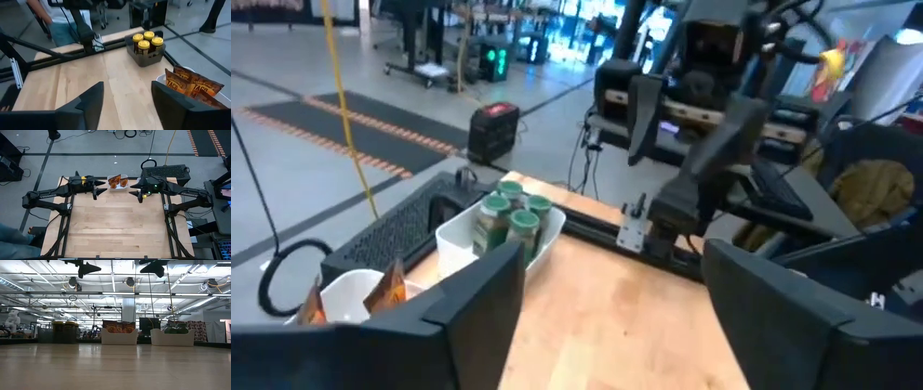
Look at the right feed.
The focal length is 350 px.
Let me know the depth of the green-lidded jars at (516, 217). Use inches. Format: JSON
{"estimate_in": 20.8}
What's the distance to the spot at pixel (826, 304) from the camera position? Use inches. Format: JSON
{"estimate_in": 2.5}
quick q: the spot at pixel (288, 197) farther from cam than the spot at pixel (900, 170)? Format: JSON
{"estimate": true}
